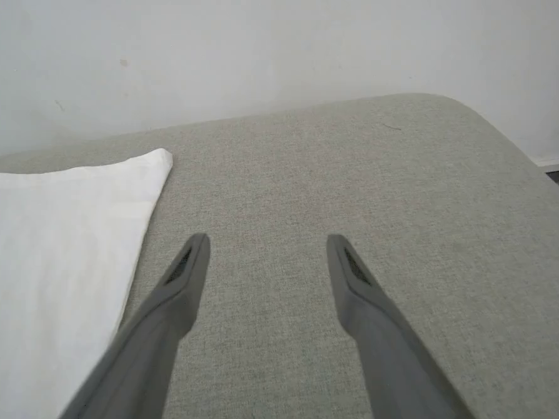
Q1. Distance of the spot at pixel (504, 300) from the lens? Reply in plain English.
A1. The distance from the camera to the spot at pixel (504, 300) is 19.9 centimeters.

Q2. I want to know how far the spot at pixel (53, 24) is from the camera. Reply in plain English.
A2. From the viewpoint of this photo, the spot at pixel (53, 24) is 38.0 centimeters away.

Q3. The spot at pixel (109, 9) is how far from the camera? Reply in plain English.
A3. From where the picture was taken, the spot at pixel (109, 9) is about 37.7 centimeters away.

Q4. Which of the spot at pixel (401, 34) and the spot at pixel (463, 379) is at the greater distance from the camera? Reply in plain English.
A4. In terms of distance to the camera, between the spot at pixel (401, 34) and the spot at pixel (463, 379) the larger belongs to the spot at pixel (401, 34).

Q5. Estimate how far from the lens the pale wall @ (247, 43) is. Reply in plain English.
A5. The depth of the pale wall @ (247, 43) is 43.4 centimeters.

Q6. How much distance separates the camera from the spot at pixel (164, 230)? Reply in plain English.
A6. The depth of the spot at pixel (164, 230) is 24.5 centimeters.

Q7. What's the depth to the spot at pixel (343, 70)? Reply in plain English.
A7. The estimated depth of the spot at pixel (343, 70) from the camera is 48.5 centimeters.

